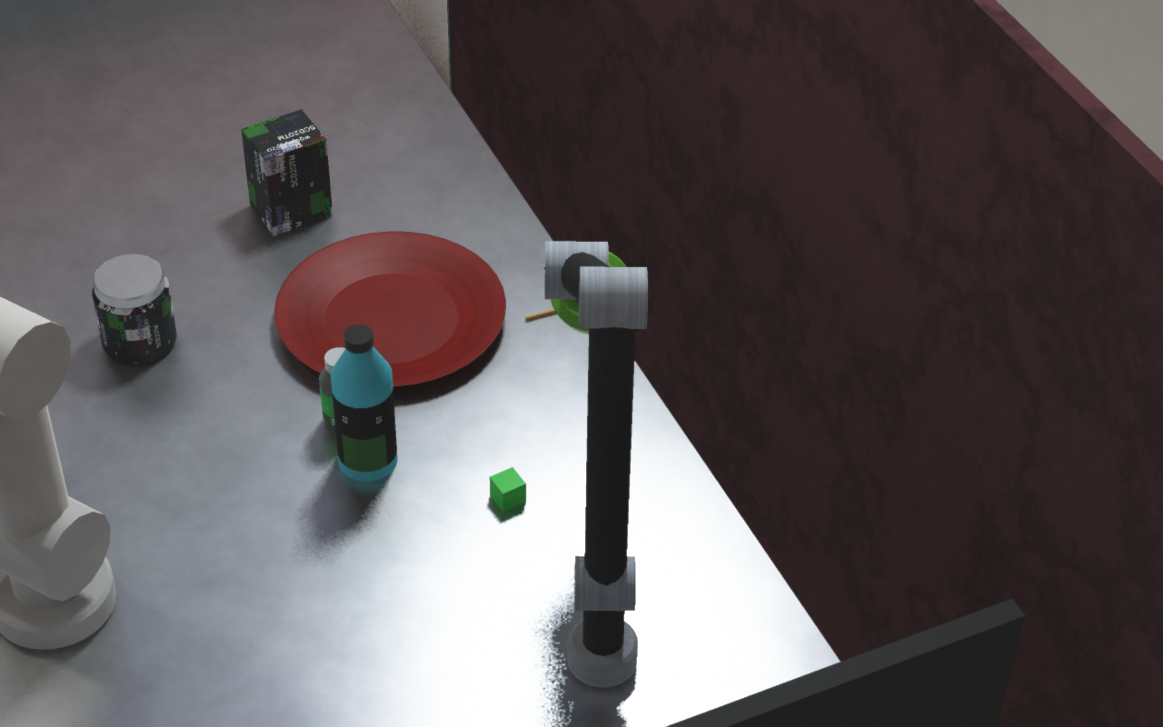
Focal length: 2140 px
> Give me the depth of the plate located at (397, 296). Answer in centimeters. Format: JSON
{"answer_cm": 250}
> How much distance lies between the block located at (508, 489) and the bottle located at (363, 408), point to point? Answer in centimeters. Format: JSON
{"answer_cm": 17}
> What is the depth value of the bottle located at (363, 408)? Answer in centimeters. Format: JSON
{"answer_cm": 221}
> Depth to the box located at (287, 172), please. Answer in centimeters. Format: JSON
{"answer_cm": 253}
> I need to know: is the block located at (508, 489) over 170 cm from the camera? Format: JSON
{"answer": true}
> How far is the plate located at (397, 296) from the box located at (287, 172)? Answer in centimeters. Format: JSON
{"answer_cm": 20}
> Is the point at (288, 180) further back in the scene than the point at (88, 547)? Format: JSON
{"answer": true}
